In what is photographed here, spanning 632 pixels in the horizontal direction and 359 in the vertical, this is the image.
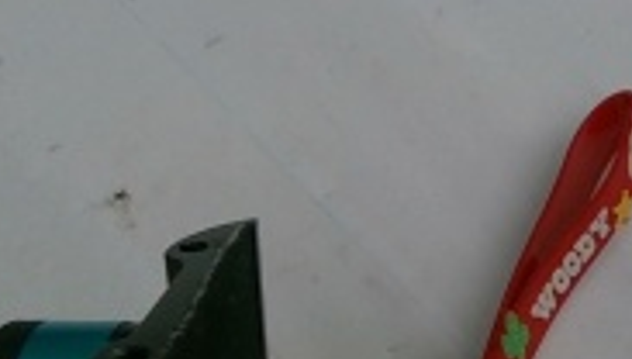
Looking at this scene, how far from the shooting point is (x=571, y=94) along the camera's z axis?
21.6cm

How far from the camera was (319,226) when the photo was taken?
205mm

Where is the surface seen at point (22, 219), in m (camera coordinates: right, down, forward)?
(-0.080, 0.011, 0.216)

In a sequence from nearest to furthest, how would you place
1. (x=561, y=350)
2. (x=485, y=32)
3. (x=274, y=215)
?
(x=561, y=350) → (x=274, y=215) → (x=485, y=32)

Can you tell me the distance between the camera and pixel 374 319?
190mm

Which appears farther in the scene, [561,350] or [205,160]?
[205,160]

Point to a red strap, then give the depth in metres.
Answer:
[568,236], 0.180 metres

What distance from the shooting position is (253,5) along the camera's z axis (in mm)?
244

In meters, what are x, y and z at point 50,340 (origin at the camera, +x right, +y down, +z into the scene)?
(-0.027, 0.017, 0.080)

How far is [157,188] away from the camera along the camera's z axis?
21.6 centimetres

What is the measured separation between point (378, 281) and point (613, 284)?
0.202 ft

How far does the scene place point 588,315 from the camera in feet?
0.60

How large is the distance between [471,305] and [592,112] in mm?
63

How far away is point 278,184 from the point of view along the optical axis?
8.36 inches

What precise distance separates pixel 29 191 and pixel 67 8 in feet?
0.21

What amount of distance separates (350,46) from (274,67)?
24mm

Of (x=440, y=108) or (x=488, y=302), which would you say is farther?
(x=440, y=108)

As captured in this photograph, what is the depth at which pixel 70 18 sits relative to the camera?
24.9 cm
